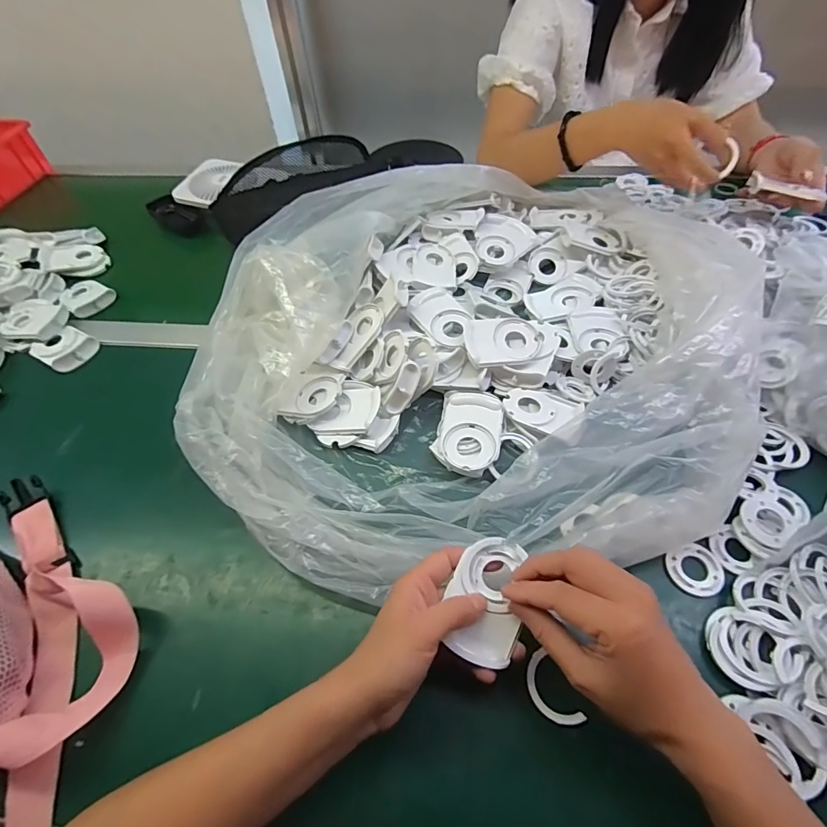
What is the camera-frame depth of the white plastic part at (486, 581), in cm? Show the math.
Edge pixels: (496, 537), (482, 668)
Physical size across the line of sight ≈ 9.5 cm
Size in the image = √((496 − 482)² + (668 − 537)²) = 132 px
Focal length ≈ 450 px
Depth = focal length × physical size ÷ size in the image = 450 × 9.5 ÷ 132 = 32.4 cm
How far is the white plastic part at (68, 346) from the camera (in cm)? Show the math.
Edge pixels: (28, 353), (100, 344)
Physical size across the line of sight ≈ 9.4 cm
Size in the image = √((100 − 28)² + (353 − 344)²) = 73 px
Depth = focal length × physical size ÷ size in the image = 450 × 9.4 ÷ 73 = 57.9 cm
